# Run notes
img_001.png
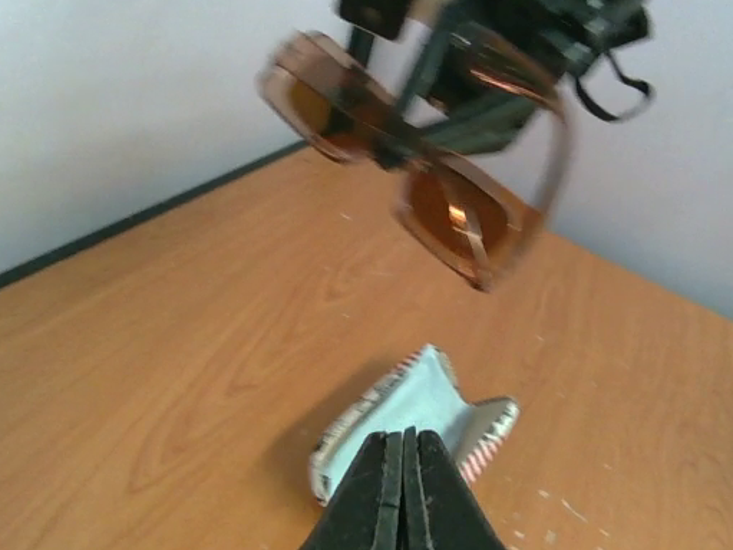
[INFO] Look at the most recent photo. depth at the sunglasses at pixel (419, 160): 25.2 cm
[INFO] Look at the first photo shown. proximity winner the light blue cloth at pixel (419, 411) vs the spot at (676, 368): The light blue cloth at pixel (419, 411)
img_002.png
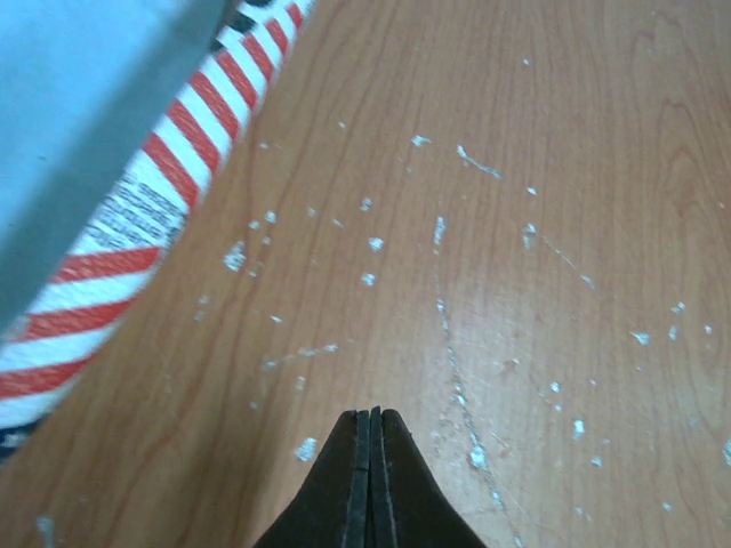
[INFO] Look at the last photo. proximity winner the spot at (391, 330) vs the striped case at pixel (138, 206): The striped case at pixel (138, 206)
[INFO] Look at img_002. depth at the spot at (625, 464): 15.0 cm
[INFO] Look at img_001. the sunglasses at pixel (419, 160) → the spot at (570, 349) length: 39.3 cm
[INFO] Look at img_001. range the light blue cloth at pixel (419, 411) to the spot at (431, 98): 23.5 cm
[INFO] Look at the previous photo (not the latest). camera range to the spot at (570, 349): 57.2 cm
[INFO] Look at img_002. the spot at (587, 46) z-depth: 21.2 cm
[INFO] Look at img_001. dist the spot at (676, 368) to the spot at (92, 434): 55.9 cm
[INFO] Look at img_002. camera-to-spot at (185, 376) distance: 11.4 cm
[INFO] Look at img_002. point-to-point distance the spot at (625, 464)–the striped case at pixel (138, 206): 16.6 cm
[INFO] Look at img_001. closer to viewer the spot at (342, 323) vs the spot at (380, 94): The spot at (380, 94)
